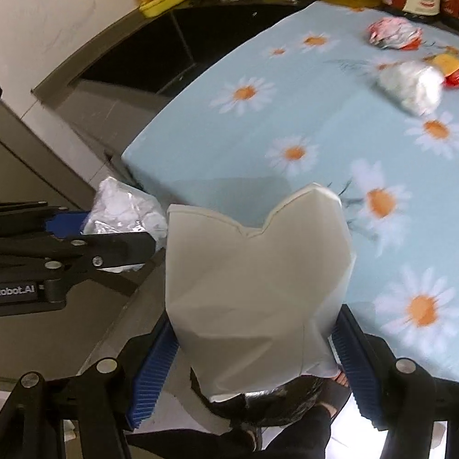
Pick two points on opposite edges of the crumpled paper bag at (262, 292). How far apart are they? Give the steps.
Real size: about 6.8 cm
Edges: (166, 307), (348, 280)
Size in the image = sqrt((348 - 166)^2 + (307 - 280)^2) = 184 px
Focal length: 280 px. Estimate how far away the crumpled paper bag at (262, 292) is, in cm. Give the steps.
Depth = focal length * real size / size in the image = 280 * 6.8 / 184 = 10.3 cm
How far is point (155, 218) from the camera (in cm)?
16.0
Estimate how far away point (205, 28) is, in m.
0.52
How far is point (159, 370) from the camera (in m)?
0.09
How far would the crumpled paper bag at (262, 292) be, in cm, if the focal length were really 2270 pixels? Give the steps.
Depth = focal length * real size / size in the image = 2270 * 6.8 / 184 = 83.9 cm
